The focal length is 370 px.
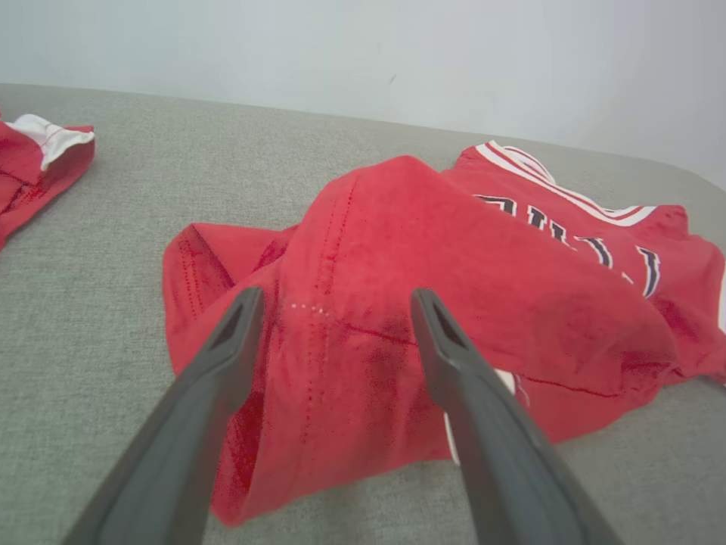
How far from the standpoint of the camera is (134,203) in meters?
0.20

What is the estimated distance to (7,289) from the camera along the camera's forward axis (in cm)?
14.0

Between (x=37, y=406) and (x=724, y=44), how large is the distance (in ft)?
3.42

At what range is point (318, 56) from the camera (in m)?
0.52

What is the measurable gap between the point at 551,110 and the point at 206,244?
27.91 inches

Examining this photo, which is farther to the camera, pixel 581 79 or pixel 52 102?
pixel 581 79

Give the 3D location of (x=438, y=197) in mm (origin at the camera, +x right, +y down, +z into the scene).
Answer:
(29, -29, 148)

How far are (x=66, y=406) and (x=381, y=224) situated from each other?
0.13 m

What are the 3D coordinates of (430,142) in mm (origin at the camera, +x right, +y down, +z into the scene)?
(69, -132, 384)

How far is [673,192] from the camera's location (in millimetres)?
458

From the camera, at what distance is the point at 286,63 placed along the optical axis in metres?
0.52

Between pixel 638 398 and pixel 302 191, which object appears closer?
pixel 638 398

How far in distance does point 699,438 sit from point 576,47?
63.5 centimetres

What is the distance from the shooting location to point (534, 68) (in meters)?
0.62

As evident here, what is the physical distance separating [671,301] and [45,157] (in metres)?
0.36

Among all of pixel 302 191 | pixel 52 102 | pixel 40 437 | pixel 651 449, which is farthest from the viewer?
pixel 52 102

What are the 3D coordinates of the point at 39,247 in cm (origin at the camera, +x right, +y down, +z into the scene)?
(-15.6, -1.2, 15.9)

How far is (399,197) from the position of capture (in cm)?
14.1

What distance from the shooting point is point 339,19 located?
19.61 inches

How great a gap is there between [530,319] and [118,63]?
0.57 m

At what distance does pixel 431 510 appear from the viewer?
0.13 metres

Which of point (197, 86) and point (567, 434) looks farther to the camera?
point (197, 86)

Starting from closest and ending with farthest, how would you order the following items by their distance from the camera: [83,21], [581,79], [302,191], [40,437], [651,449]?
[40,437], [651,449], [302,191], [83,21], [581,79]
